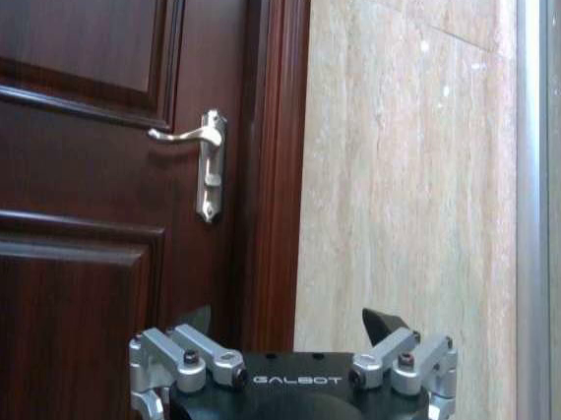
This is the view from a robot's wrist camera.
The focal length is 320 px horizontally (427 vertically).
Roughly how far is the dark wooden door at (71,215) from the point at (161,133) in the actual scene? Use metres.
=> 0.166 meters
what depth is the dark wooden door at (71,215) at
Use metres.
=> 0.466 meters
Compute the depth of the point at (502,315) in camera coordinates. Use metres.
=> 0.635 meters
Out of the point at (66,117) and the point at (414,74), which is closer in?
=> The point at (66,117)
How far back from the lens is the point at (199,32)? Use metres.
=> 0.551 meters
What's the distance to the point at (161,133) from the camera position? Use metres.
=> 0.520 meters
What is the depth value of the point at (295,39)? Use metres.
=> 0.488 meters
need distance the point at (292,299) to the point at (414,74)
Use metres.
=> 0.393 meters
